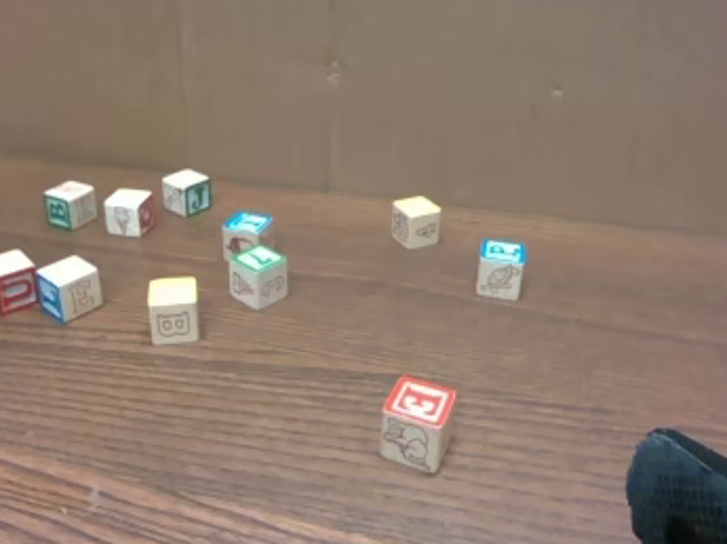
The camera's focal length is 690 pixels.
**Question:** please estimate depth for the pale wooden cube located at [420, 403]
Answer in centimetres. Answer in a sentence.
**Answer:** Looking through the camera, the pale wooden cube located at [420, 403] is about 33.5 cm away.

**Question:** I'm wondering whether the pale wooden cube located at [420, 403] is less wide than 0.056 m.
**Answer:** Yes.

